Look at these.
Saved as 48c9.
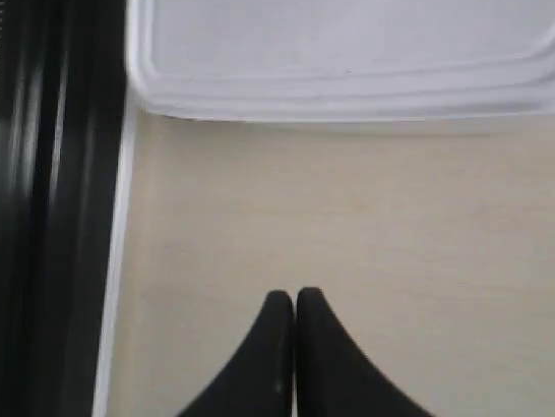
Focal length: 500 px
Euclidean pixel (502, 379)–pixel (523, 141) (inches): 3.4
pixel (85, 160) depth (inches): 10.9
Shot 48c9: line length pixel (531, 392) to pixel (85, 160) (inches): 9.3
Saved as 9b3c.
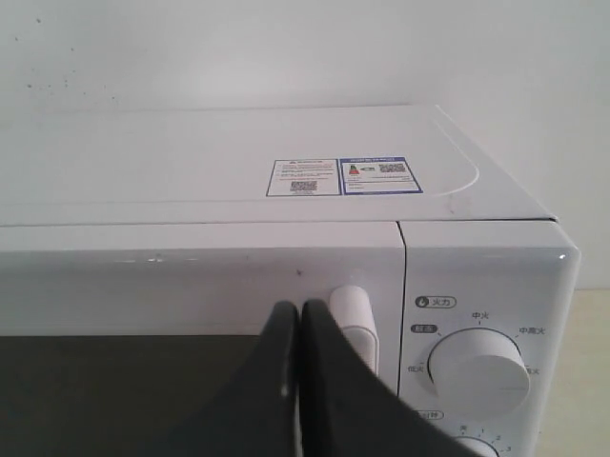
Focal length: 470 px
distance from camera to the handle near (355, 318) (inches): 8.2
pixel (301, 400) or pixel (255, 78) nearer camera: pixel (301, 400)
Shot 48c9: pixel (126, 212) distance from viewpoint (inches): 11.6
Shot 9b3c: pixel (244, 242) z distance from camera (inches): 9.1
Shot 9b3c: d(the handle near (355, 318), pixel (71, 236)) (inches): 5.9
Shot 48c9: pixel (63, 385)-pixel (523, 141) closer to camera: pixel (523, 141)
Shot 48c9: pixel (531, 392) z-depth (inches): 7.0
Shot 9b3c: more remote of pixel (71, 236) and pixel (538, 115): pixel (538, 115)
